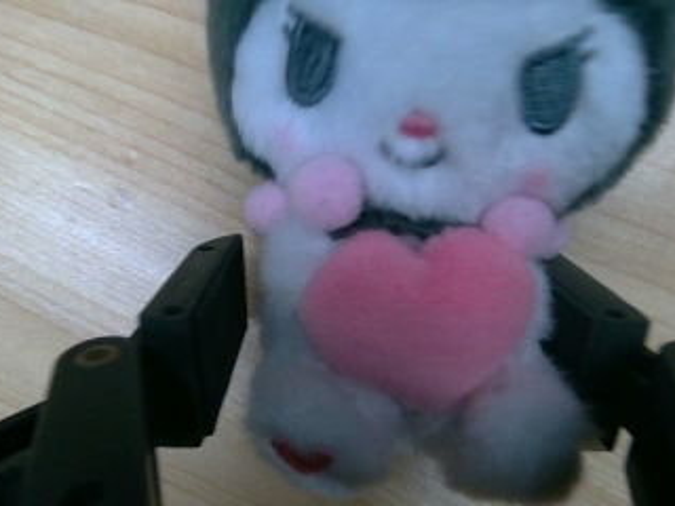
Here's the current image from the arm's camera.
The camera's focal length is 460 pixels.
The distance of the plush toy at (x=412, y=262) from the spot at pixel (x=102, y=422) is about 4.5 cm.
The distance of the spot at pixel (x=30, y=235) from the spot at pixel (x=640, y=220) is about 14.5 cm.
The distance of the spot at pixel (x=652, y=464) from the spot at pixel (x=494, y=283) is about 3.2 cm.
